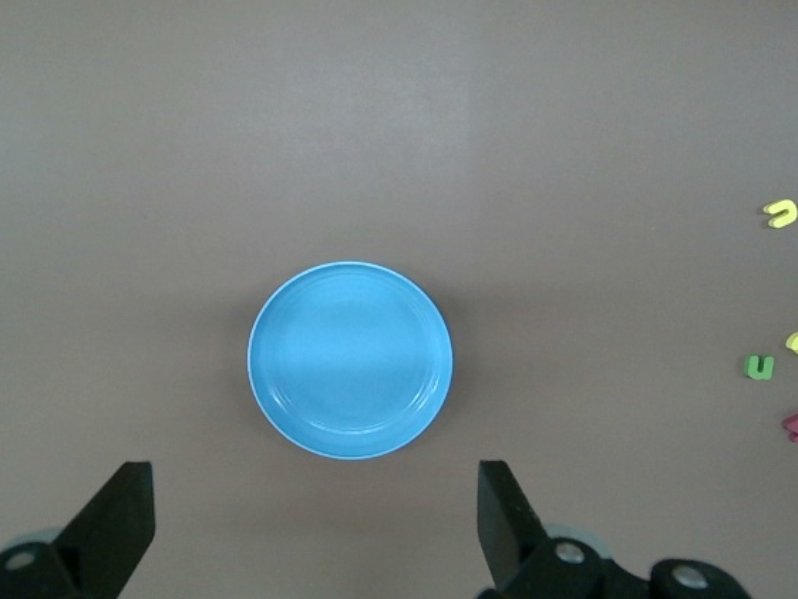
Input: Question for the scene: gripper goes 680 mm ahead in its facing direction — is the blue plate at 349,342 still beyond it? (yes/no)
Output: No.
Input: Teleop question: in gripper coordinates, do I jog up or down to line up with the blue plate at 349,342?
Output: Shift down.
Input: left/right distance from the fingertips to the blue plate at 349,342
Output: 7 mm right or so.
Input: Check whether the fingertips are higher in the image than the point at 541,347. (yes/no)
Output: No.
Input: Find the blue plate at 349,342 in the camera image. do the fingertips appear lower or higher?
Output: The fingertips are lower in the camera image.
